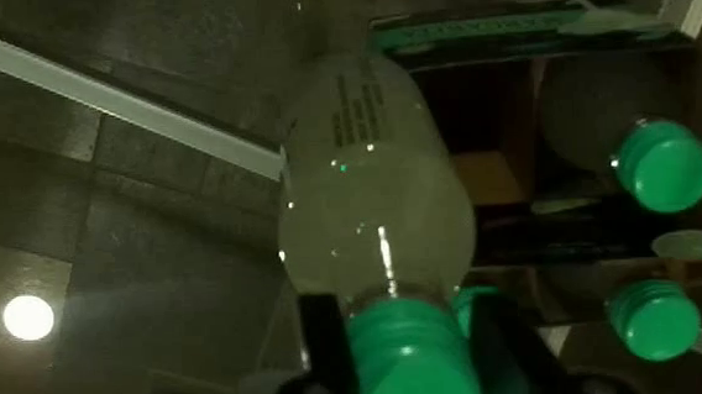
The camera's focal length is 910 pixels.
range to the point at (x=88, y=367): 54.1 cm.
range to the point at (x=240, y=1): 47.0 cm.
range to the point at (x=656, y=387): 55.5 cm.
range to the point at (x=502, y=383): 15.5 cm.
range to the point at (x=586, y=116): 34.6 cm.
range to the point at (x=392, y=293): 18.9 cm.
